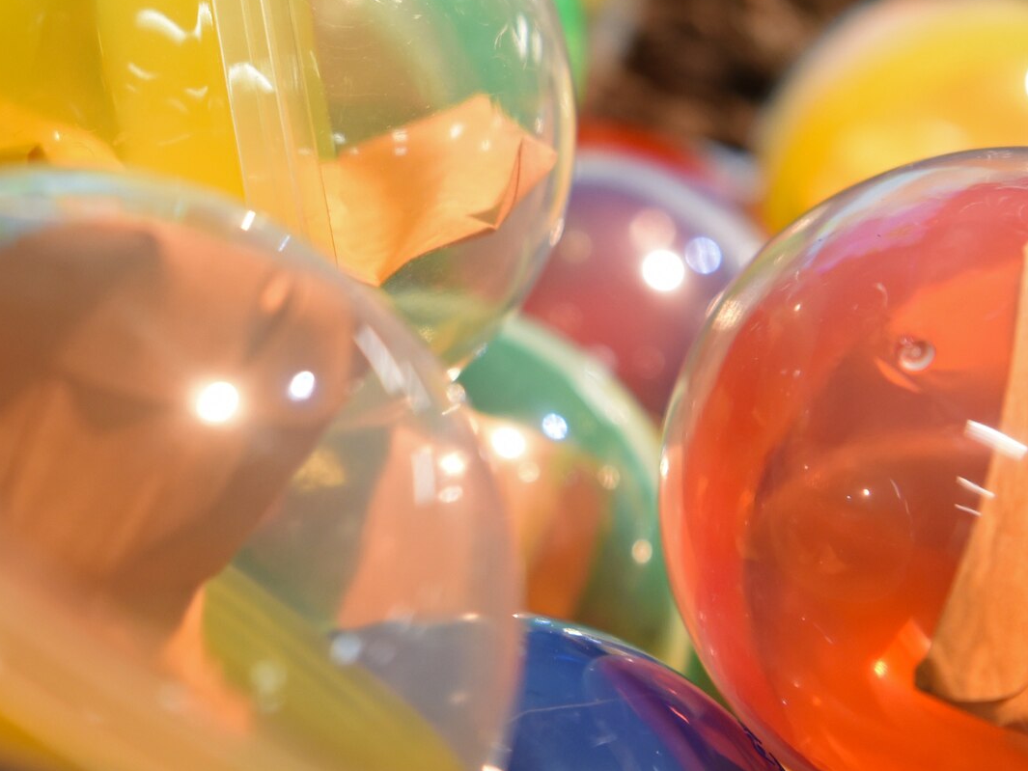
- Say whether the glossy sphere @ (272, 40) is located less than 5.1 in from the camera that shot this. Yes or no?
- No.
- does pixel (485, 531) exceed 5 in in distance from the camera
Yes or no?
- Yes.
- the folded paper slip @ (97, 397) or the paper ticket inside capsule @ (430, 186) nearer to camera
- The folded paper slip.
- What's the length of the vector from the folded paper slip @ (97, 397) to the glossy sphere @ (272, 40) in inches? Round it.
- 2 in.
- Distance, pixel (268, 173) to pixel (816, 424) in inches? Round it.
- 2 in.
